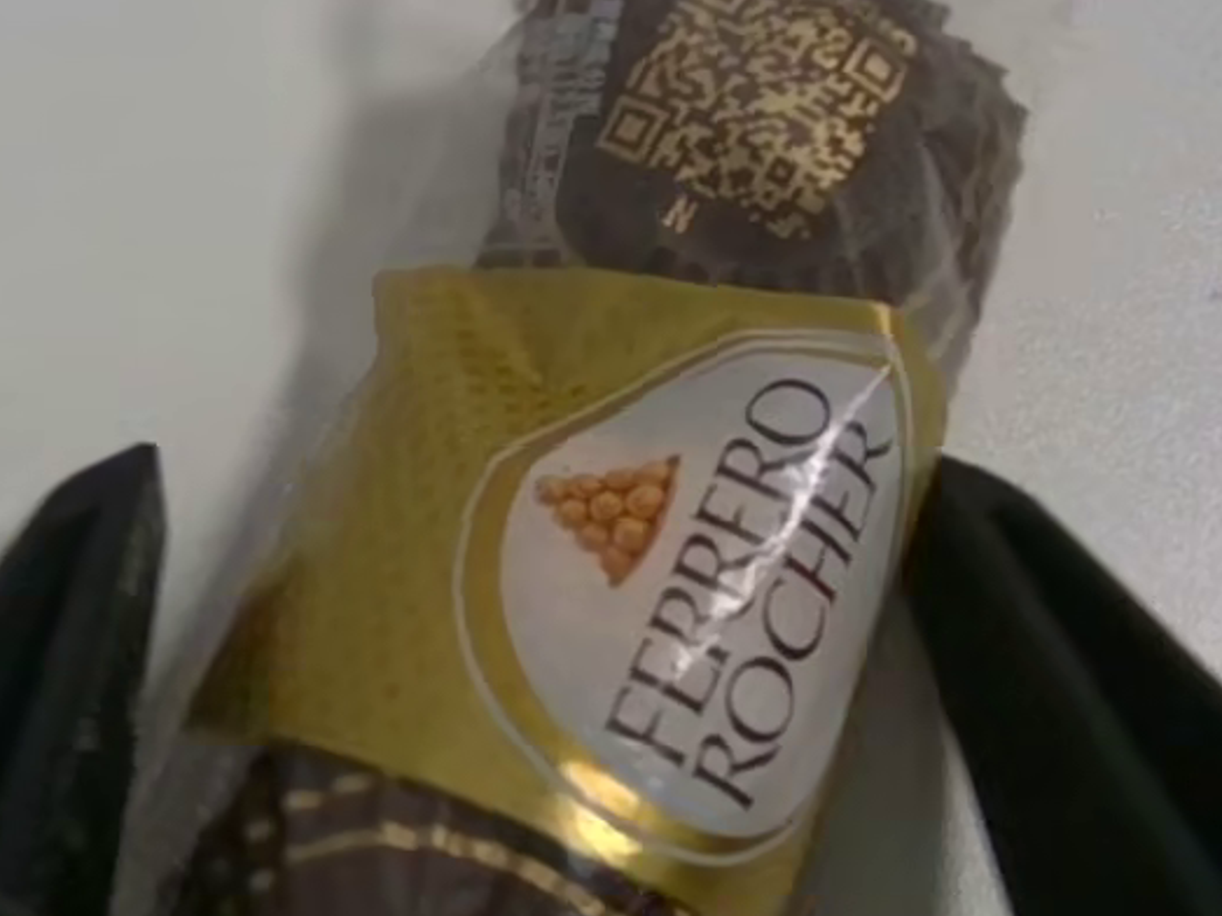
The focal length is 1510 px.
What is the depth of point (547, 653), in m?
0.09
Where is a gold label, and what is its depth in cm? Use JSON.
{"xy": [568, 601], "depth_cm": 9.4}
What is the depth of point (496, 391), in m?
0.10
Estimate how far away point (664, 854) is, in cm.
9.1
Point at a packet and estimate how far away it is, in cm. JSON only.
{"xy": [526, 688], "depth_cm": 9.2}
